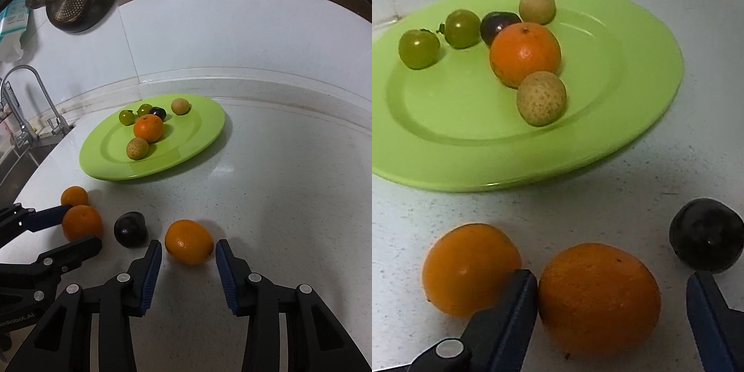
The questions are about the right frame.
From this vantage point, how far off is the dark plum seen at (707, 236) (centimetres)? Return JSON.
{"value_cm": 13.2}
From this vantage point, how far off is the green plate seen at (616, 111) (centimetres)? Return JSON.
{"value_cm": 18.4}
The dark plum seen at (707, 236) width (centimetres)? Return JSON.
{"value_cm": 3.0}
